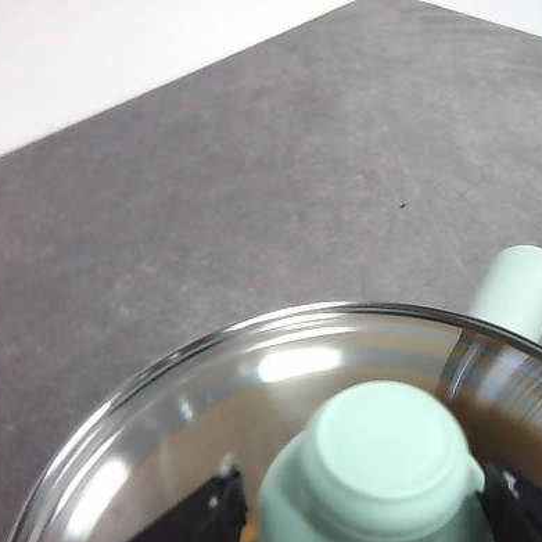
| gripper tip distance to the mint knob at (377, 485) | 2 cm |
